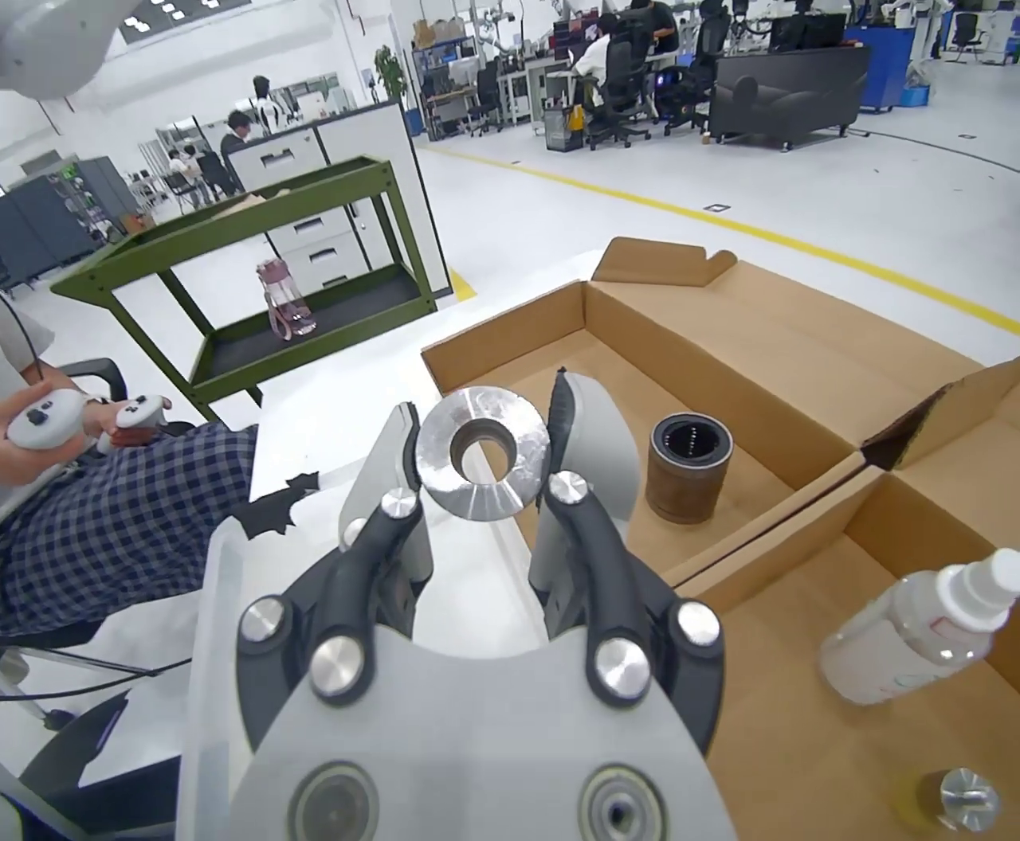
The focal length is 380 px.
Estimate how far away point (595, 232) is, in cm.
227.3
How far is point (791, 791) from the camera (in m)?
0.17
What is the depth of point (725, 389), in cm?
31.3
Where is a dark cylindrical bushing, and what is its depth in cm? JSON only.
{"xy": [681, 465], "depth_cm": 24.5}
